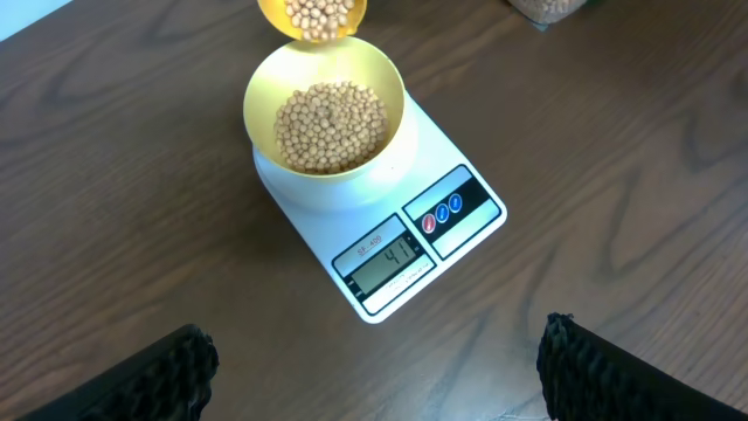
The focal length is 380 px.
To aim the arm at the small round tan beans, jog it 4 centimetres left and 0 centimetres up.
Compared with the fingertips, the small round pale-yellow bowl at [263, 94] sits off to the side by 9 centimetres left.
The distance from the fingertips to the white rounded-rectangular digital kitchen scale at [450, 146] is 26 centimetres.
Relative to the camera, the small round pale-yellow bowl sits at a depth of 29 centimetres.
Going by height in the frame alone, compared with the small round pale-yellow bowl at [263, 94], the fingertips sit lower.
